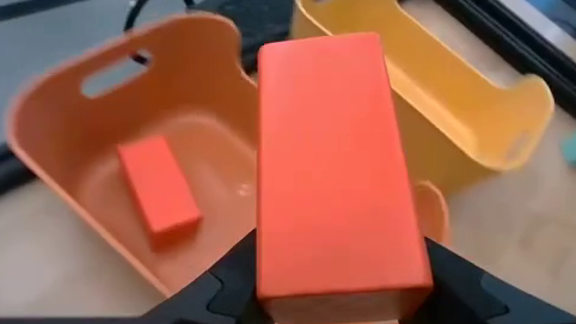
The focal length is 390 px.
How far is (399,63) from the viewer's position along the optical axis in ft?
1.276

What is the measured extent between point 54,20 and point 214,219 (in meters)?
1.461

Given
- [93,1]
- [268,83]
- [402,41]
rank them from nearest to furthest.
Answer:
[268,83] → [402,41] → [93,1]

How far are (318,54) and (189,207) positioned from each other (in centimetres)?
15.3

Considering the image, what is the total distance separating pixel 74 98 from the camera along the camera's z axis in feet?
0.673

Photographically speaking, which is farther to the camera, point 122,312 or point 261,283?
point 122,312

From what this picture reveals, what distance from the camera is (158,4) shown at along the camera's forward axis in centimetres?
138.0

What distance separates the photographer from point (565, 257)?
1.079 ft

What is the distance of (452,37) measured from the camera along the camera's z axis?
46.6 cm

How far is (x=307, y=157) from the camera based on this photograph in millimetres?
81

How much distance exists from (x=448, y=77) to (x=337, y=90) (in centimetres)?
31.8

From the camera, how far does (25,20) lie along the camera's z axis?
1345 mm

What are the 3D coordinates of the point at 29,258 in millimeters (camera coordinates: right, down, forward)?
(-144, 54, 214)

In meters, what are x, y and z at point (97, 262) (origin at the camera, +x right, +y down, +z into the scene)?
(-0.111, 0.058, 0.223)

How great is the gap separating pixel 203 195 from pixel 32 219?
0.100 meters

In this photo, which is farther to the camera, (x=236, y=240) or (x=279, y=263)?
(x=236, y=240)

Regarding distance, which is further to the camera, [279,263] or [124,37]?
[124,37]

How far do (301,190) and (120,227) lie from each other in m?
0.192

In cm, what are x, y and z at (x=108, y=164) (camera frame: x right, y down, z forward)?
(-11.5, 0.2, 24.9)

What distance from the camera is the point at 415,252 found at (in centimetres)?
6.9

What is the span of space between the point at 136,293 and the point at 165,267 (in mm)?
21

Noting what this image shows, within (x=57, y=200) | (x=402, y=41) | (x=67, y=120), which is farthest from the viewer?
(x=402, y=41)

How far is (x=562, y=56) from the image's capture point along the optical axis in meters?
0.485
